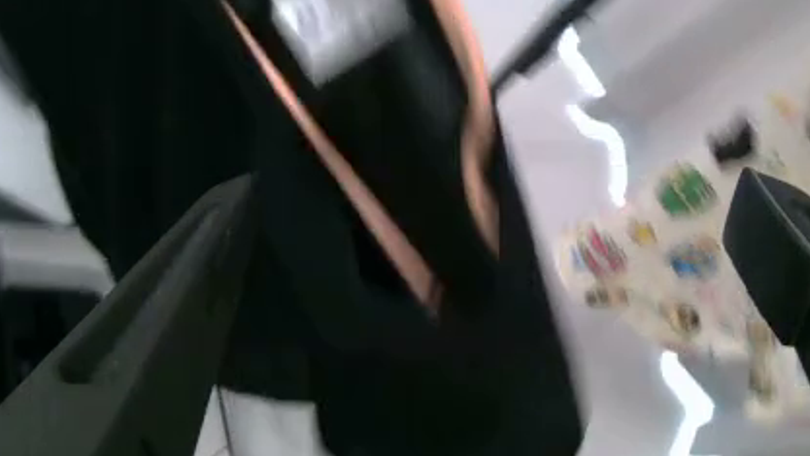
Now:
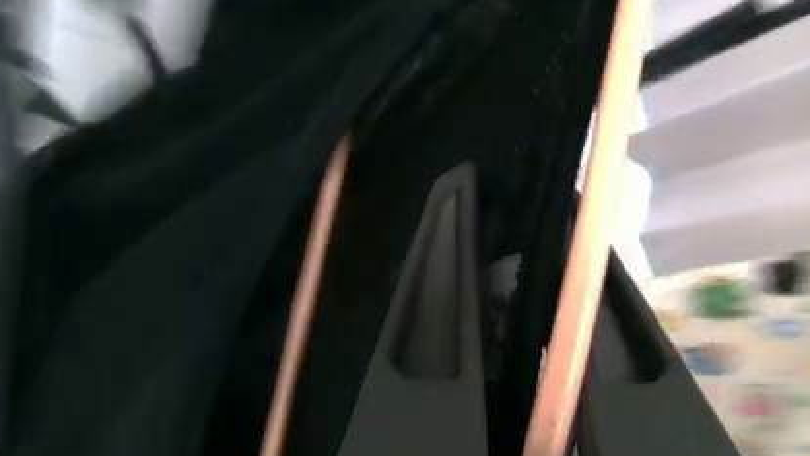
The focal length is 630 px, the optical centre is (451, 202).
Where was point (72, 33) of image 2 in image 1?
[24, 144]
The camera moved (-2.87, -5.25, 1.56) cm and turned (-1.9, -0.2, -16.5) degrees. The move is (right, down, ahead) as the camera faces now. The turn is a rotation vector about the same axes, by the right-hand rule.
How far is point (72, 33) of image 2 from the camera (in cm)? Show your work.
Same point in image 1: (24, 144)
Lens distortion: too large to triangulate
Depth ~ 97.6 cm
